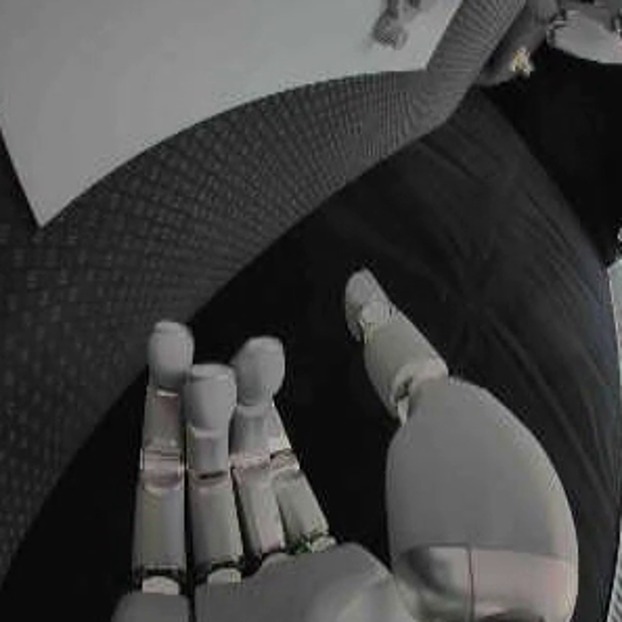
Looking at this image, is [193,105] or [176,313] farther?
[176,313]

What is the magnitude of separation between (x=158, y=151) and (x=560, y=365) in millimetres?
1330

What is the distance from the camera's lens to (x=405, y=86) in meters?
0.285

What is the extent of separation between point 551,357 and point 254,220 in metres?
1.195

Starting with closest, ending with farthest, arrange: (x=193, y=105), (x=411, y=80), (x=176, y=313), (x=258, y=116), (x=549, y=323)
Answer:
(x=193, y=105), (x=258, y=116), (x=176, y=313), (x=411, y=80), (x=549, y=323)

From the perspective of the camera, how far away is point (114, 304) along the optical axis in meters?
0.152

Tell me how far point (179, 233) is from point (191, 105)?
7.2 cm

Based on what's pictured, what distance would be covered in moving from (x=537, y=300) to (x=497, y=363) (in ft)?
1.465

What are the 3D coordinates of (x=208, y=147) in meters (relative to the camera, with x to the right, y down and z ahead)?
(-0.058, -0.075, 0.147)

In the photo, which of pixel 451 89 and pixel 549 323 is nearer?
pixel 451 89

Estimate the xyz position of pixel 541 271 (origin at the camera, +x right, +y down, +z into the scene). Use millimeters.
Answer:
(1076, -206, 1056)

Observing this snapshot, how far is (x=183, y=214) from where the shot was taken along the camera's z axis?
0.542ft

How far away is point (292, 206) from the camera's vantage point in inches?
11.31

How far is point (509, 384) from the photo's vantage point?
2.478 ft

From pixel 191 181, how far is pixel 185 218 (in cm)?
2.3

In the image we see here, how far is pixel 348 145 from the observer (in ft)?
0.956

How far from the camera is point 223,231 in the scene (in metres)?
0.215

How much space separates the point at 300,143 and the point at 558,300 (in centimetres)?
140.9

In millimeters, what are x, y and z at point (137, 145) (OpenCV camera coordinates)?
(-77, -62, 107)

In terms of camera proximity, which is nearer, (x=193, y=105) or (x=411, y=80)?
(x=193, y=105)

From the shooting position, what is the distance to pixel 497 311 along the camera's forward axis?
870mm

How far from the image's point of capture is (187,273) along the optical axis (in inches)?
8.13

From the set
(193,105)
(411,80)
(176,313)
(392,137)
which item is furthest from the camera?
(392,137)
